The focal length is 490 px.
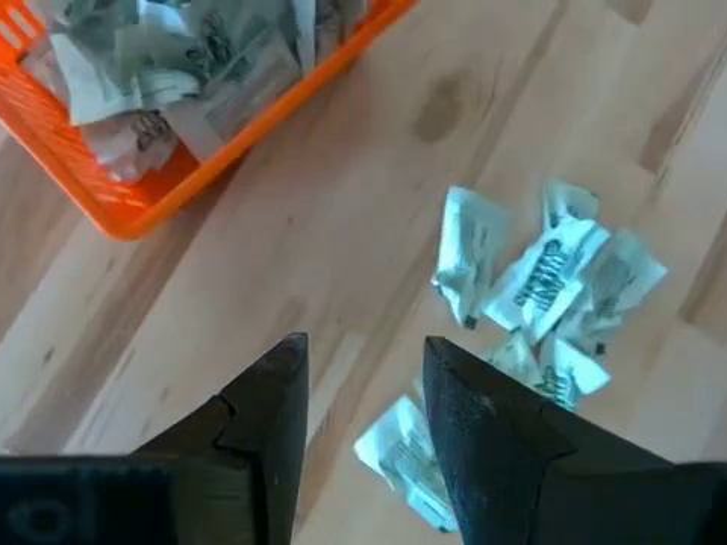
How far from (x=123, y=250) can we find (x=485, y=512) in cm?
17.9

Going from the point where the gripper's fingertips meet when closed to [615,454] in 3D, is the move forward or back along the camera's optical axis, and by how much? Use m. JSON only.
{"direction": "back", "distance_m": 0.048}

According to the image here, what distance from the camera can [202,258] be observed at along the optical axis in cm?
20.7

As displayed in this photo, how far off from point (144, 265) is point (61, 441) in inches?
3.12

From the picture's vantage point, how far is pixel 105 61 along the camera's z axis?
0.179 m

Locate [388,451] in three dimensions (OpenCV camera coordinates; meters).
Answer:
(0.011, 0.078, 0.213)

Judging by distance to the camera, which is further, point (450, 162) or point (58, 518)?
point (450, 162)

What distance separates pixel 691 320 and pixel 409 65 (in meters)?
0.189

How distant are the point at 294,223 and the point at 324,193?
0.064 feet

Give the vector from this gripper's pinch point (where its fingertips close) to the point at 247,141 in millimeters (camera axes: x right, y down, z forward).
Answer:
(-41, -64, 53)

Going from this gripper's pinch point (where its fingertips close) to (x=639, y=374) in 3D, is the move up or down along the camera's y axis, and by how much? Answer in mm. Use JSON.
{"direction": "down", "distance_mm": 30}

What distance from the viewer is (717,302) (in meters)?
0.261

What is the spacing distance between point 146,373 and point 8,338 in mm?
57

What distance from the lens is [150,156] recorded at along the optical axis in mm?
193

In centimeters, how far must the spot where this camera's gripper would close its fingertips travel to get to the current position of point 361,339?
11.1

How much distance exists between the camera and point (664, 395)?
0.251 m

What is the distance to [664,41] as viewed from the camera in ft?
0.868

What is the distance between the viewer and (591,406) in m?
0.242

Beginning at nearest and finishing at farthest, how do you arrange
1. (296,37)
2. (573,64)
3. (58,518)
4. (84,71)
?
(58,518) < (84,71) < (296,37) < (573,64)

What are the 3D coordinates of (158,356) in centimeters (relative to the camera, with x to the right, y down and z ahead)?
(-8.7, 3.6, 20.1)

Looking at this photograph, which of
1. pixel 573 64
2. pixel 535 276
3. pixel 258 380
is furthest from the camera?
pixel 573 64

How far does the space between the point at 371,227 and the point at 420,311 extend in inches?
1.73

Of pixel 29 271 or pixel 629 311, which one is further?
pixel 629 311

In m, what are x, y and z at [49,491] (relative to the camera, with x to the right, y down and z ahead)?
(-0.023, 0.016, 0.034)

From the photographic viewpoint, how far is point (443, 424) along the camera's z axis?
0.309 feet

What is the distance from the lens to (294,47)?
0.206 meters

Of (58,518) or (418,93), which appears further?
(418,93)
